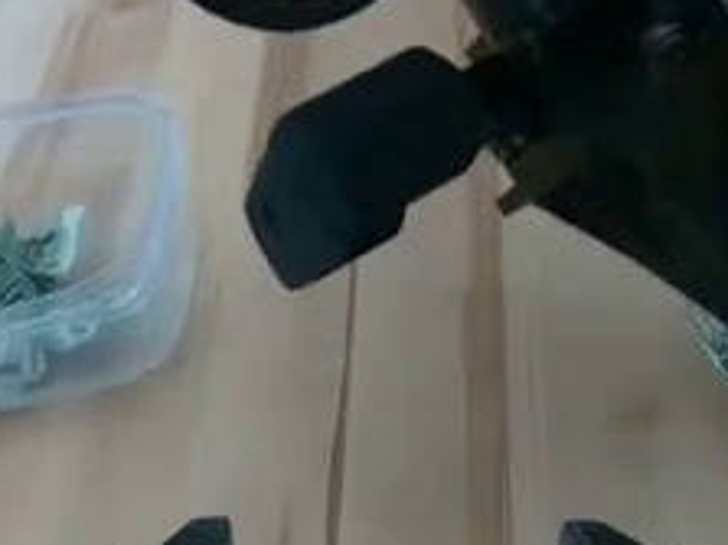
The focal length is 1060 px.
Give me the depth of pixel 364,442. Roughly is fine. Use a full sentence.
Pixel 364,442 appears at a camera distance of 11 inches.
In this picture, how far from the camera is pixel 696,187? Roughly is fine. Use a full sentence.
Pixel 696,187 is at a depth of 9 inches.
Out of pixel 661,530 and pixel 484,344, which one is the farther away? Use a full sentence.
For pixel 661,530 versus pixel 484,344, the deeper object is pixel 484,344.
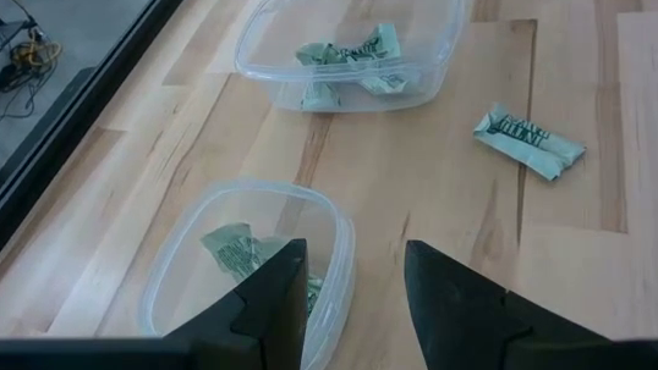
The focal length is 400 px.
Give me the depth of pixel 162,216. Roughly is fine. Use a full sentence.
Pixel 162,216 appears at a camera distance of 11 inches.
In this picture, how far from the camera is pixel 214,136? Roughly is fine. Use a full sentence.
Pixel 214,136 is at a depth of 12 inches.
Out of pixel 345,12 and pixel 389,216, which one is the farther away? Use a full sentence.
For pixel 345,12 versus pixel 389,216, the deeper object is pixel 345,12.
